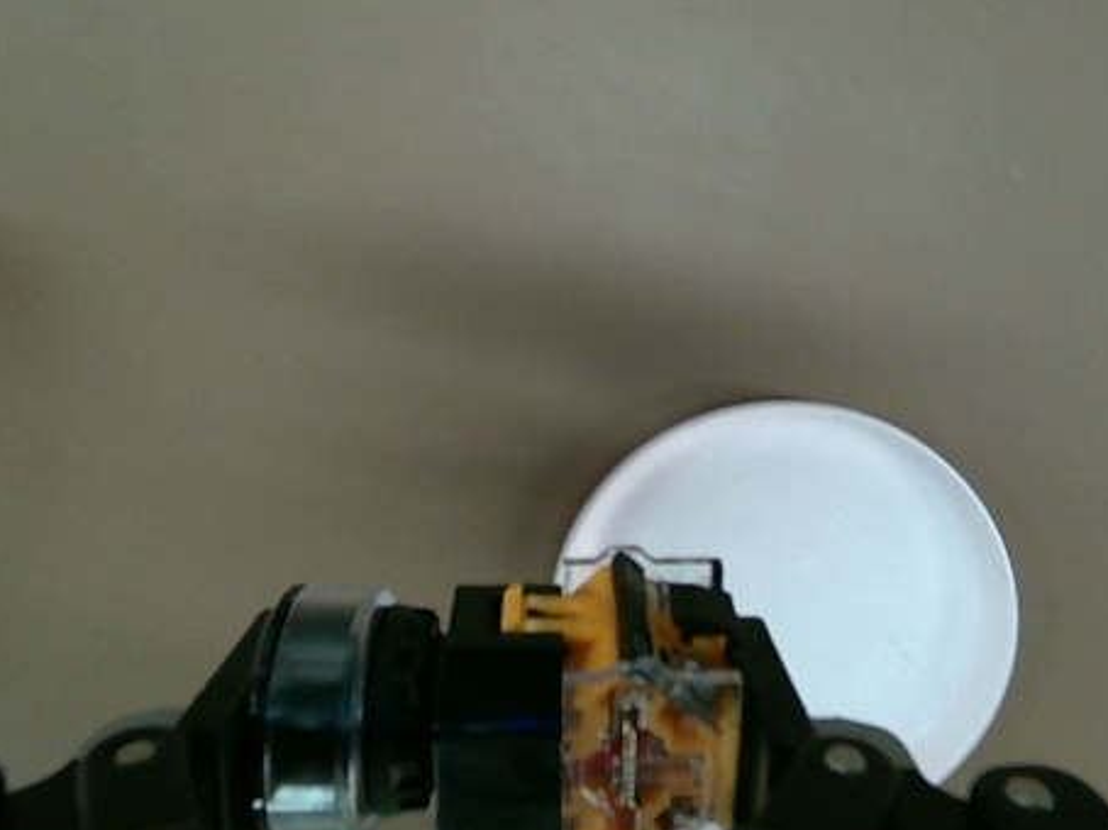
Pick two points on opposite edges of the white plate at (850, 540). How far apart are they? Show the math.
Physical size ≈ 16.9 cm
Opposite edges: (650, 442), (1012, 670)
Apparent size = √((1012 - 650)² + (670 - 442)²) = 428 px
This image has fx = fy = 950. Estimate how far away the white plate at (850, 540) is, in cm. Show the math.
Distance = focal length × physical size / apparent size = 950 × 16.9 / 428 = 37.5 cm
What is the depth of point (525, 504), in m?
0.391
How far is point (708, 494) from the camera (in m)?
0.383
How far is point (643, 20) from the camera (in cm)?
36.3
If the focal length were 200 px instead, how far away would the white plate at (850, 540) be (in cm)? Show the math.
Distance = focal length × physical size / apparent size = 200 × 16.9 / 428 = 7.9 cm
